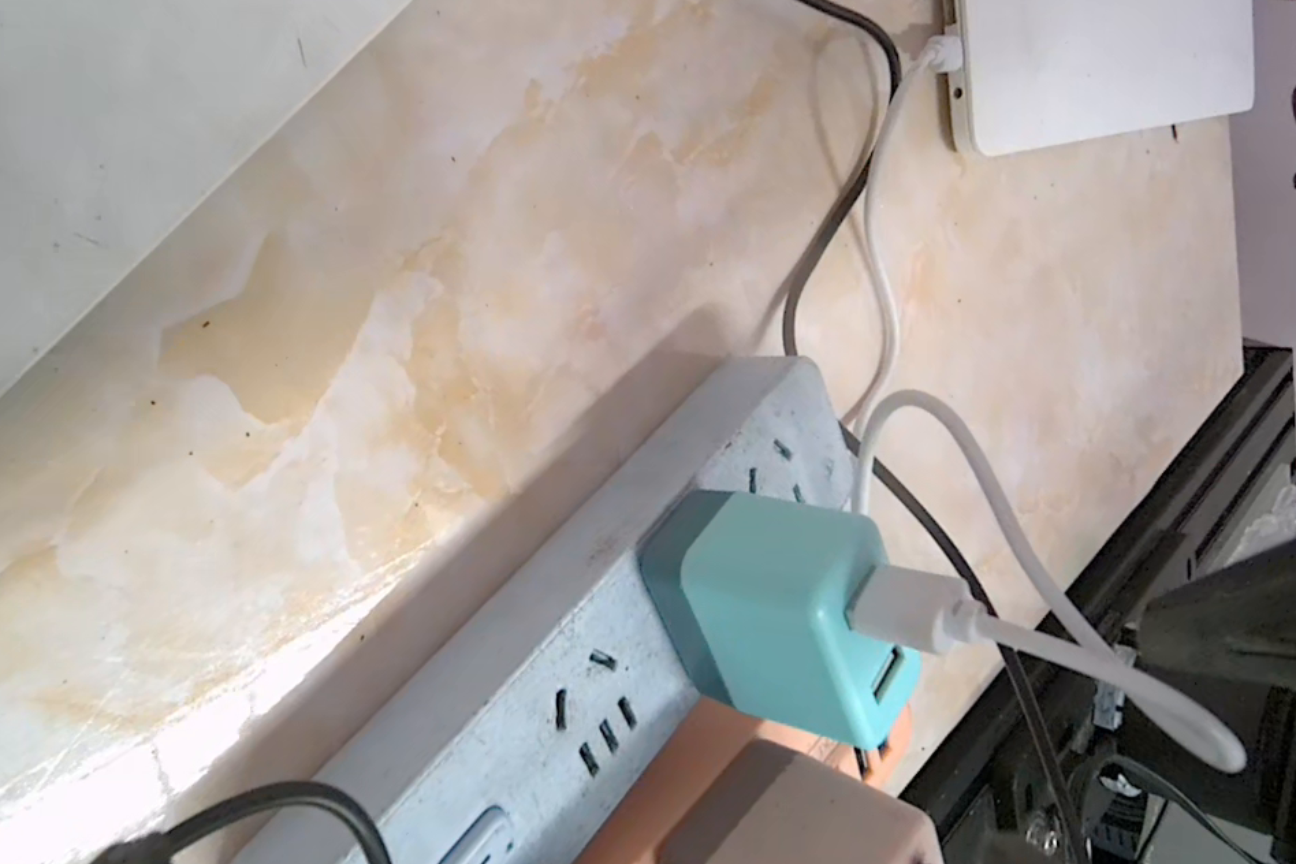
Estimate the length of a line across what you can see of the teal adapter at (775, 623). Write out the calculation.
Actual size ≈ 4.5 cm
Edges: (749, 713), (811, 508)
Size in the image = √((811 - 749)² + (713 - 508)²) = 214 px
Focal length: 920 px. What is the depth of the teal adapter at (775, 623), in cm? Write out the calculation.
Depth = focal length × actual size / size in the image = 920 × 4.5 / 214 = 19.3 cm
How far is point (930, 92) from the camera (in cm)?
31.7
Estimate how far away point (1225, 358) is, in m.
0.528
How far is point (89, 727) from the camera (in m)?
0.155
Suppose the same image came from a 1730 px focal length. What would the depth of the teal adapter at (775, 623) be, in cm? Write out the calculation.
Depth = focal length × actual size / size in the image = 1730 × 4.5 / 214 = 36.4 cm
